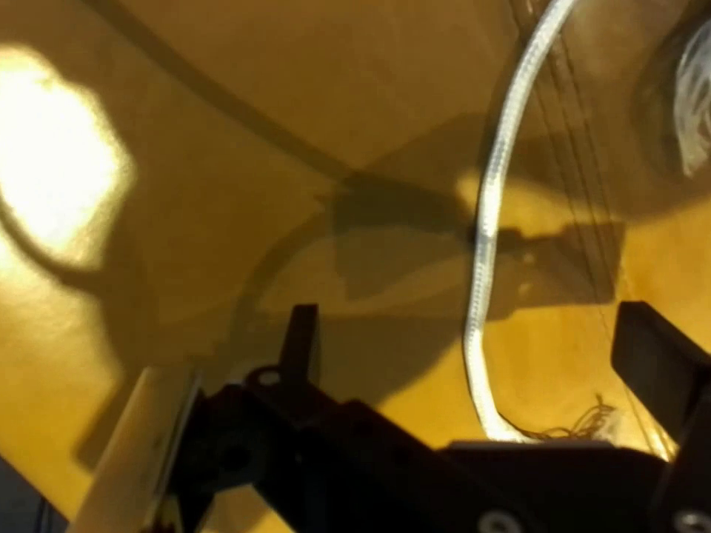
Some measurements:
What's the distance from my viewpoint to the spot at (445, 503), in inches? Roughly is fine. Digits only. 3
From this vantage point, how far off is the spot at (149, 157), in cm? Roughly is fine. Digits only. 16
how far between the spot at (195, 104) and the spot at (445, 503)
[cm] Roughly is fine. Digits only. 12
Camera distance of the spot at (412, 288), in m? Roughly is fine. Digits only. 0.18
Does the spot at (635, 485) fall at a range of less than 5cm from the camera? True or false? false
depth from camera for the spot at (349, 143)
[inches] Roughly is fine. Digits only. 6
